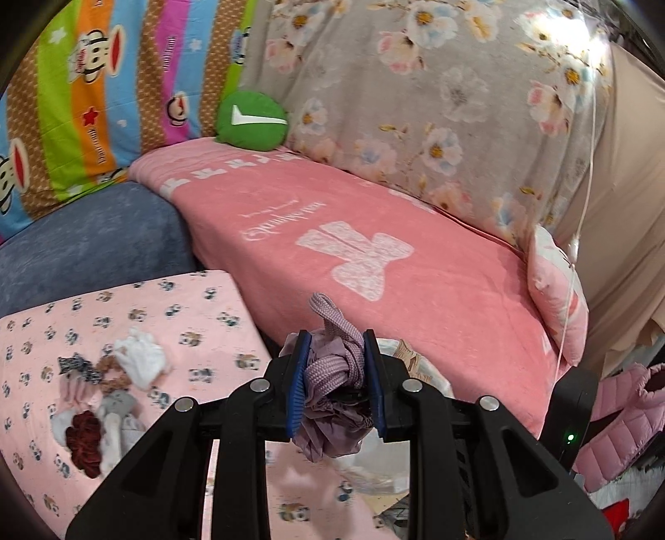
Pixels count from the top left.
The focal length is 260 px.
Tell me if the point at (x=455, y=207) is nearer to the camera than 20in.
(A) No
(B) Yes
(A)
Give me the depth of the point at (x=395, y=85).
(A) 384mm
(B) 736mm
(B)
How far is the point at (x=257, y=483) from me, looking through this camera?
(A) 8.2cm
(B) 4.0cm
(B)
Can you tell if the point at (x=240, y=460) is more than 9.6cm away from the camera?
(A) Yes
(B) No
(B)
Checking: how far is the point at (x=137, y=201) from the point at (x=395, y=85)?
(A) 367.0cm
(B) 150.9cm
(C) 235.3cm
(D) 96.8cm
(D)
